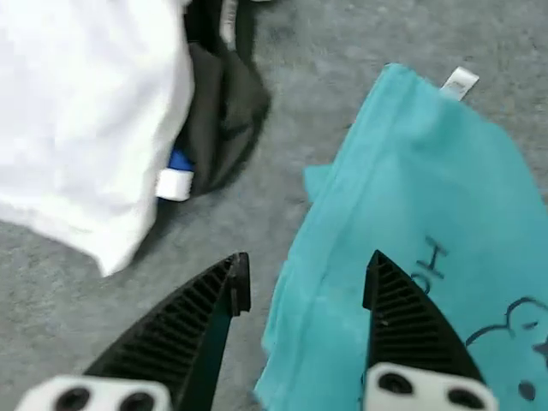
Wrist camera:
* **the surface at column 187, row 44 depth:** 0.226 m
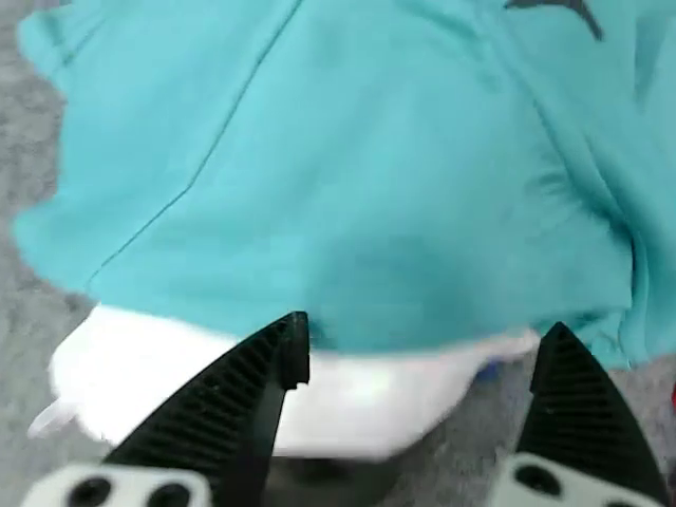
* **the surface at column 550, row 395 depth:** 0.093 m
